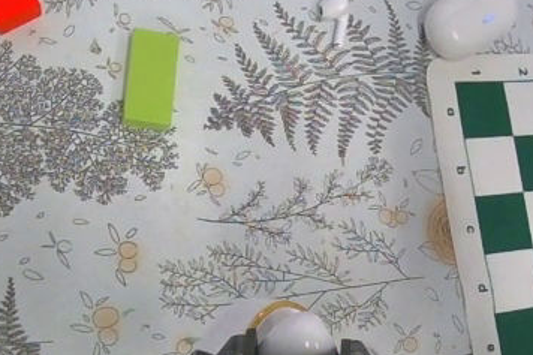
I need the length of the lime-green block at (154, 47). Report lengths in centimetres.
Approximately 5.3 cm
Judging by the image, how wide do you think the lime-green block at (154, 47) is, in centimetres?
Approximately 2.5 cm
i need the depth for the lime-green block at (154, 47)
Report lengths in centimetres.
Approximately 34.0 cm
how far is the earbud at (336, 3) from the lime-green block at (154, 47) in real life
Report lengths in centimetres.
Approximately 11.2 cm
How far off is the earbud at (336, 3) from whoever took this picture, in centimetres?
Approximately 37.9 cm
